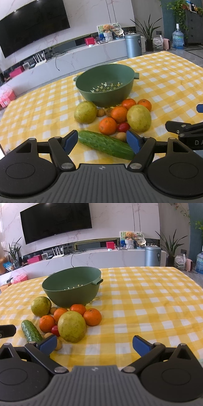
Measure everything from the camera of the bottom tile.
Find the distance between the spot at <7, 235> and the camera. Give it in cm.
From where the picture was taken, the spot at <7, 235> is about 141.7 cm away.
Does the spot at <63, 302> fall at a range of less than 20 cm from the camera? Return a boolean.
false
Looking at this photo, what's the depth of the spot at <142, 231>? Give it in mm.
In this image, the depth of the spot at <142, 231> is roughly 1615 mm.
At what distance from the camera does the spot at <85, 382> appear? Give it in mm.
The camera sees the spot at <85, 382> at a depth of 44 mm.
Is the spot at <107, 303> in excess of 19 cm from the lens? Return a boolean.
true
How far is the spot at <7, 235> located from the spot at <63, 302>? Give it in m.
The Euclidean distance from the spot at <7, 235> to the spot at <63, 302> measures 2.465 m.
